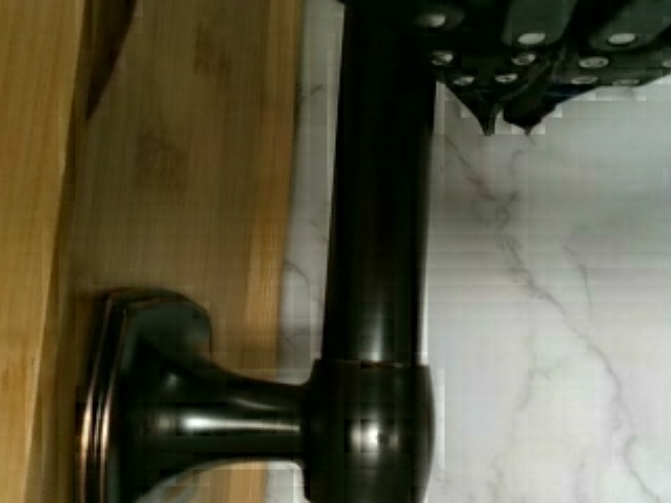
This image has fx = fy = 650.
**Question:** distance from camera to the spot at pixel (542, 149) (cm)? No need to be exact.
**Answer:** Its depth is about 23 centimeters.

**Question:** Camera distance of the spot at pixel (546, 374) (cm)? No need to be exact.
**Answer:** It's about 23 centimeters away.

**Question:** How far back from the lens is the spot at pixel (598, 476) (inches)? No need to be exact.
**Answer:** Its depth is about 9 inches.

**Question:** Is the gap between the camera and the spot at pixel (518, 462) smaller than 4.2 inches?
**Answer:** no

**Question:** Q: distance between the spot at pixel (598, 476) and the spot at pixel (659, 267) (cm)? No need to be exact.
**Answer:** Straight line: 8 centimeters.

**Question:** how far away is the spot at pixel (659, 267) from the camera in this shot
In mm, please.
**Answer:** Its depth is about 223 millimeters.

